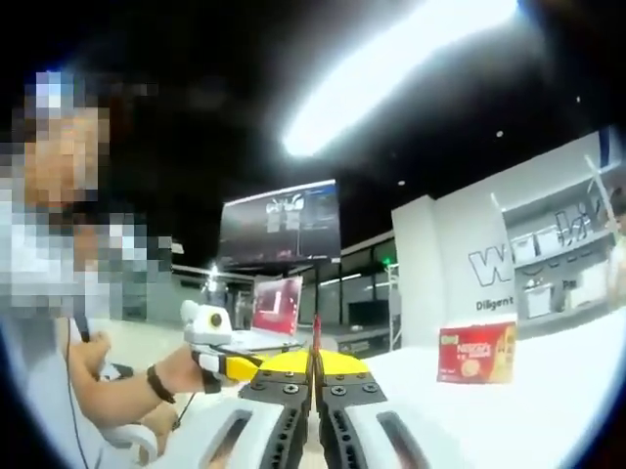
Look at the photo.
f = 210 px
**Question:** ok so the point at (x=254, y=147) and the point at (x=347, y=332), which one is further away from the camera in this shot
**Answer:** point at (x=347, y=332)

**Question:** I want to know how far the point at (x=369, y=273) is from the point at (x=254, y=147). Answer in m. Just the number.
**Answer:** 3.11

**Question:** Looking at this photo, what's the depth of the point at (x=404, y=291)? Answer in m. Just the number.
**Answer:** 2.62

**Question:** depth of the point at (x=253, y=154)
Answer in m. Just the number.
**Answer:** 2.07

**Question:** Please report the distance between the lens and the point at (x=420, y=199). Answer in m. Just the number.
**Answer:** 2.64

**Question:** What depth would a depth sensor at the camera report for the point at (x=463, y=216)? Answer in m. Just the number.
**Answer:** 2.24

**Question:** Where along the depth axis is the point at (x=369, y=273), counting from the camera? Answer in m. Just the number.
**Answer:** 4.02

